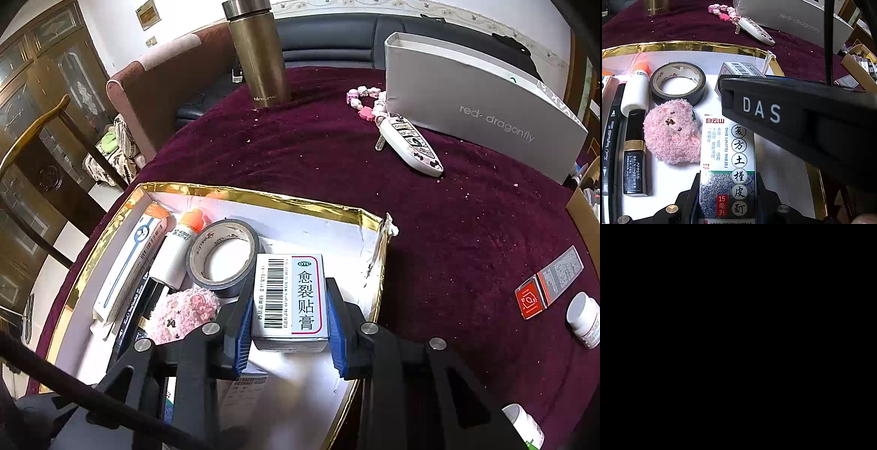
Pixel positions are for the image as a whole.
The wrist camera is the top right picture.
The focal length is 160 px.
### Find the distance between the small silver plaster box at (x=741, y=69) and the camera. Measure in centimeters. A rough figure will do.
The camera is 14 cm from the small silver plaster box at (x=741, y=69).

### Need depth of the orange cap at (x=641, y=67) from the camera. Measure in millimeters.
Looks like 150 mm.

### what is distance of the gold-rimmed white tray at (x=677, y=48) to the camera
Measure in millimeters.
166 mm from the camera.

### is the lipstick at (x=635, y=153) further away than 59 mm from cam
Yep

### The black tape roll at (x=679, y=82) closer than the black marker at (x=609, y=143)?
Nope

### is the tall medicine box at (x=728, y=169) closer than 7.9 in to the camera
Yep

